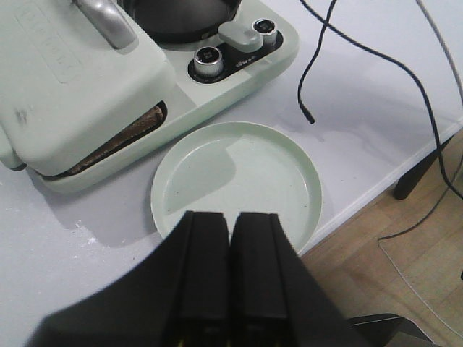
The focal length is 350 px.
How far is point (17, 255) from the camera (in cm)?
36.9
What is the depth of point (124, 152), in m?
0.37
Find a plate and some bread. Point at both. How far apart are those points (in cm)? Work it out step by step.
Plate: pixel (236, 181), depth ≈ 40.3 cm
Bread: pixel (116, 143), depth ≈ 36.0 cm
Difference in the image plane ≈ 13.0 cm
Depth difference = 40.3 − 36.0 = 4.3 cm
Straight-line distance = √(difference in the image plane² + depth difference²) = √(13.0² + 4.3²) = 13.7 cm
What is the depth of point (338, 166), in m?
0.42
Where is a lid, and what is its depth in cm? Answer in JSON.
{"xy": [72, 87], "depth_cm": 33.2}
